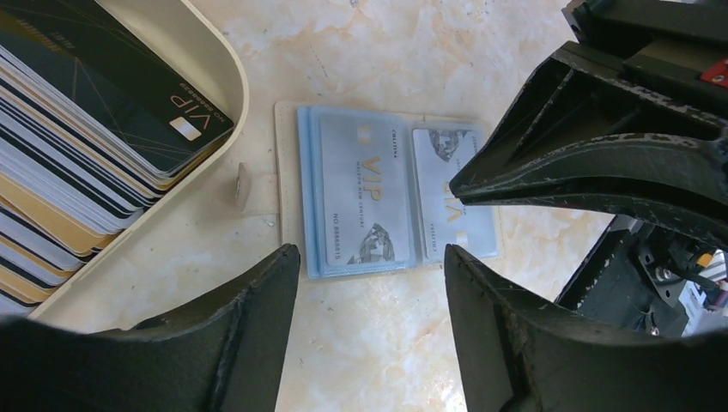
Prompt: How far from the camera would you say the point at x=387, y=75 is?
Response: approx. 24.8 cm

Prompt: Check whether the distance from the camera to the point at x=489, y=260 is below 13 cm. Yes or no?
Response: no

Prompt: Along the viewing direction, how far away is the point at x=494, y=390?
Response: approx. 8.7 cm

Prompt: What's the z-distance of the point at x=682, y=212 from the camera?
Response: approx. 12.1 cm

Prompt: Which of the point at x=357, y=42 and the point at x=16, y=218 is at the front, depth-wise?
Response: the point at x=16, y=218

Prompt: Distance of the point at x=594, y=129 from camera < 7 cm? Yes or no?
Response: no

